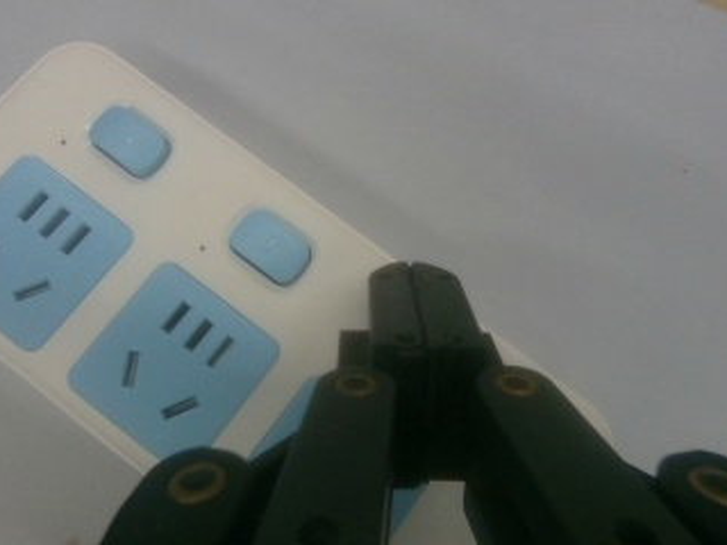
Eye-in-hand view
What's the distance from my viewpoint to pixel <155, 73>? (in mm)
151 millimetres
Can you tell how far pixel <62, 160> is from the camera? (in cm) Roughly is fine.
11 centimetres
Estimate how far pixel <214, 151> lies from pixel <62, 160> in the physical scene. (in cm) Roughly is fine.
3 centimetres
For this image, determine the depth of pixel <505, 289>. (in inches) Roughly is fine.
6 inches
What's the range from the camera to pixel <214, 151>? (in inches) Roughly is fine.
5 inches
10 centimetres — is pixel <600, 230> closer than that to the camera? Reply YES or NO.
NO
